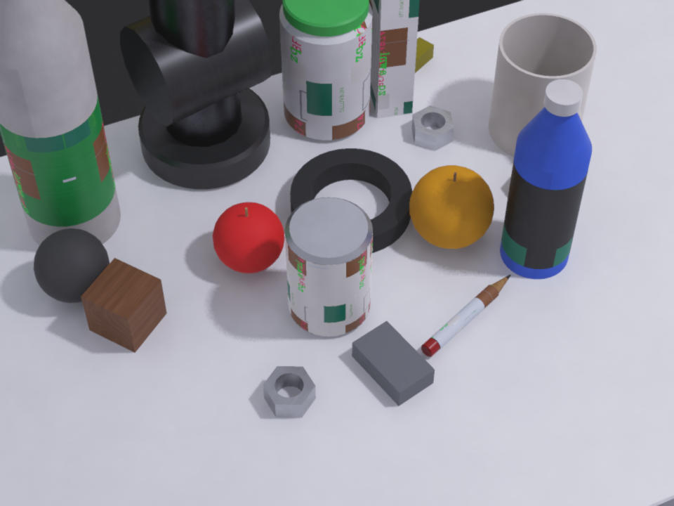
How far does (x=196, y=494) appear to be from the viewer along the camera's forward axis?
104.1cm

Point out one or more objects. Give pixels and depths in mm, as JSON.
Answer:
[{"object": "nut", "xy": [434, 120], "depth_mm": 1297}, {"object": "mug", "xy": [540, 55], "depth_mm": 1283}]

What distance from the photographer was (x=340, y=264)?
1058mm

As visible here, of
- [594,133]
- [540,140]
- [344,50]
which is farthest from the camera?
[594,133]

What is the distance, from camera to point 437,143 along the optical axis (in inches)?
50.22

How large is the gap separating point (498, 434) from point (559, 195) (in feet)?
0.683

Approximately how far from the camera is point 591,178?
1.260m

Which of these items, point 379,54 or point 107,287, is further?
point 379,54

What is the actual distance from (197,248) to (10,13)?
0.982 ft

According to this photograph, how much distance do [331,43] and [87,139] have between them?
24.4 centimetres

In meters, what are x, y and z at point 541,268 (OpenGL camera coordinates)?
(0.186, -0.014, -1.168)

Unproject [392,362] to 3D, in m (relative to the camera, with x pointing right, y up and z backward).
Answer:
(0.048, -0.093, -1.097)

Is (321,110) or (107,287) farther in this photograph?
(321,110)

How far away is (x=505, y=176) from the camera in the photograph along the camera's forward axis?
1.261m

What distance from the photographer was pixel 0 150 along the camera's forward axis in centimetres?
211.1

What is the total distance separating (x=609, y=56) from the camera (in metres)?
1.370

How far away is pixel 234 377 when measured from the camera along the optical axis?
1.113 metres

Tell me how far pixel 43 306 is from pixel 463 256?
0.387m
